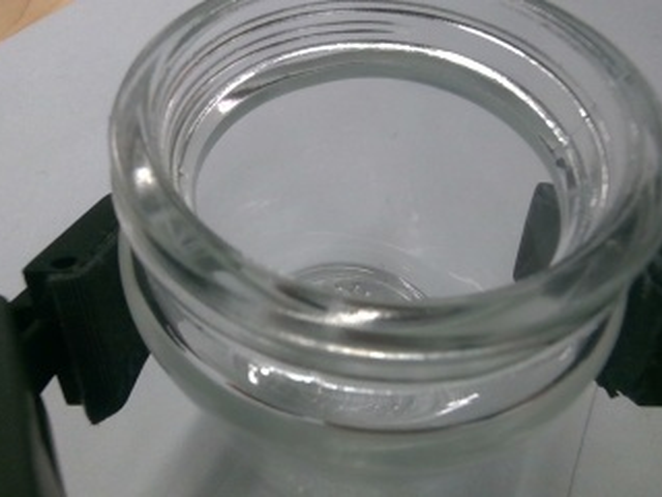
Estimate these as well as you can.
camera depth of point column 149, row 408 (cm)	12.8
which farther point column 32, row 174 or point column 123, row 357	point column 32, row 174
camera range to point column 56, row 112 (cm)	19.6
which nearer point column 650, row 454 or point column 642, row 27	point column 650, row 454
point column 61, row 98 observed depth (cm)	20.1
